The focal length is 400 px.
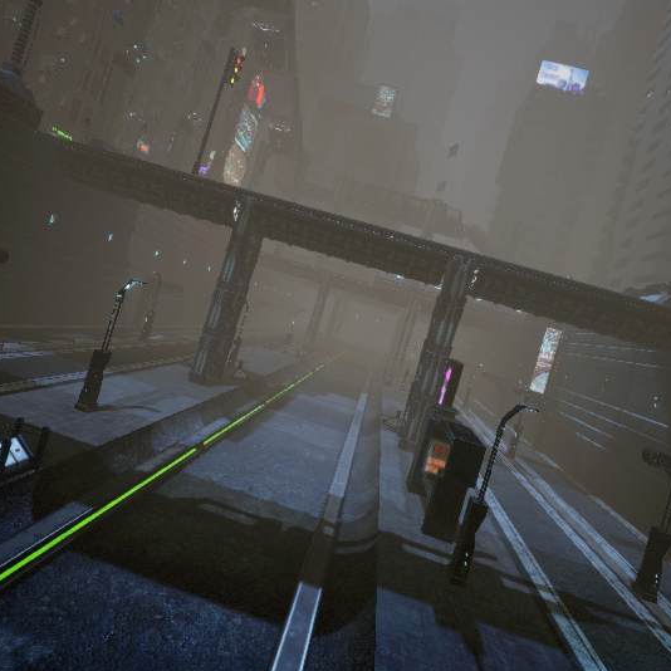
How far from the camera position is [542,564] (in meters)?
15.0

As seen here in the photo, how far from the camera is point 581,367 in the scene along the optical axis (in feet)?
107

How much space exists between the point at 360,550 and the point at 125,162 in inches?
998

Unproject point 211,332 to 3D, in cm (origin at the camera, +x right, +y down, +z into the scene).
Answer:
(-755, -28, 2525)

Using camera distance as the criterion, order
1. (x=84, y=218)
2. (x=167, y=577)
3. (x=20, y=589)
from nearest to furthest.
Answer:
(x=20, y=589) < (x=167, y=577) < (x=84, y=218)

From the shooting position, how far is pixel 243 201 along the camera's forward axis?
974 inches

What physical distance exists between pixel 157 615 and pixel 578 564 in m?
15.0

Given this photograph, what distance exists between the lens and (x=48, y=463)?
41.5 ft

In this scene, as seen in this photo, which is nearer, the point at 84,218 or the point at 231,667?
the point at 231,667

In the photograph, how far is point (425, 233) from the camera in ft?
221

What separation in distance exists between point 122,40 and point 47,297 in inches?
876

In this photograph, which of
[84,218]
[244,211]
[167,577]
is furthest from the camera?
[84,218]

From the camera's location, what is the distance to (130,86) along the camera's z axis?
3482 centimetres

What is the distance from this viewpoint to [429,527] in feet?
48.2

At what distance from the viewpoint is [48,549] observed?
34.8 feet

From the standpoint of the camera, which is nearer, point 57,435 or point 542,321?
point 57,435

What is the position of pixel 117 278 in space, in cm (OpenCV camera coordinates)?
(-1850, -501, 3506)

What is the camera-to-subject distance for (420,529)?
15.0m

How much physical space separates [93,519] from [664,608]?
19.2 metres

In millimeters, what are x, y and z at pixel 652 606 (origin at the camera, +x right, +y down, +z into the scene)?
(11176, 9456, 14189)

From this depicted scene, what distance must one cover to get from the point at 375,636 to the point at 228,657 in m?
3.23

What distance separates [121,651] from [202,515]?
5356 mm

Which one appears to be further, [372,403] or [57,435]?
[372,403]
